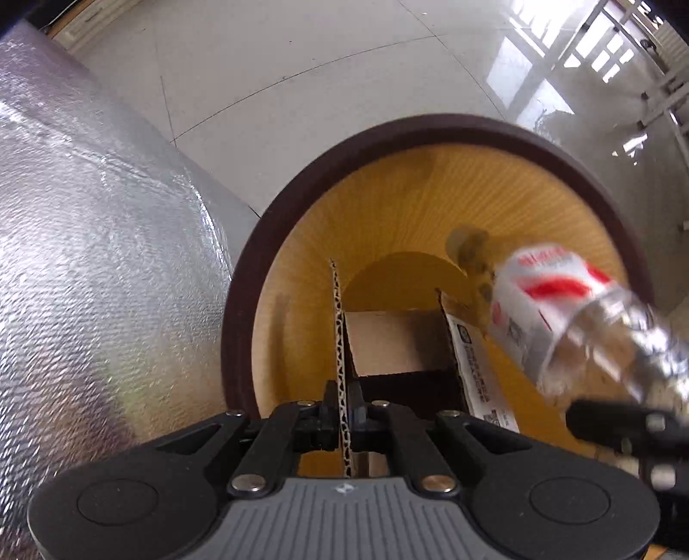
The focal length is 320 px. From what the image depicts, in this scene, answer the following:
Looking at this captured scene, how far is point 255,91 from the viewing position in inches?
27.51

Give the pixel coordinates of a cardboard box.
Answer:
[388, 344]

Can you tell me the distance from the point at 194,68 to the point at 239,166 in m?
0.483

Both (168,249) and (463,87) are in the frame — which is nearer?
(168,249)

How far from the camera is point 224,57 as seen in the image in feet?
2.334

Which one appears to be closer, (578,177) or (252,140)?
(578,177)

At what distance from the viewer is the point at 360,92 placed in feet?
2.214

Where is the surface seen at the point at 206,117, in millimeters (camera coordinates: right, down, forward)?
(-382, -545, 710)

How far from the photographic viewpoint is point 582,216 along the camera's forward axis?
15.7cm

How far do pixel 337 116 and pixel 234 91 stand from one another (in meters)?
0.326

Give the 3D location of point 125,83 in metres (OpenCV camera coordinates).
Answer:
(-0.823, -0.863, 0.750)

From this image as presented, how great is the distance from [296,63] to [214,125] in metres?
0.288

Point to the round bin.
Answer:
(241, 310)

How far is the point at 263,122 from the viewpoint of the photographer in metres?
0.695

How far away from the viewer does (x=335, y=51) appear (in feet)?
2.236

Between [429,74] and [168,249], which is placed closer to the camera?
[168,249]

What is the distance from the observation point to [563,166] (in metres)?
0.136

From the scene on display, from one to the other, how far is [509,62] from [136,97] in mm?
1214

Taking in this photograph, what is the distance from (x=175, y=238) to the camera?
7.62 inches
